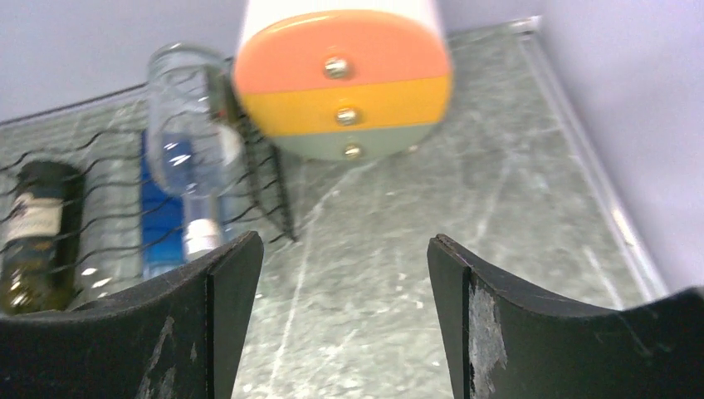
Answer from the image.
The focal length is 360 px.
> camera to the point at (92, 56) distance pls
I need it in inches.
21.3 inches
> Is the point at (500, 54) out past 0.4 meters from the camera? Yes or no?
yes
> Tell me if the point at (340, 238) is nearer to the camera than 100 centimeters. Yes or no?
yes
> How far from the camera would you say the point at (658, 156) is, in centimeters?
43.1 centimeters
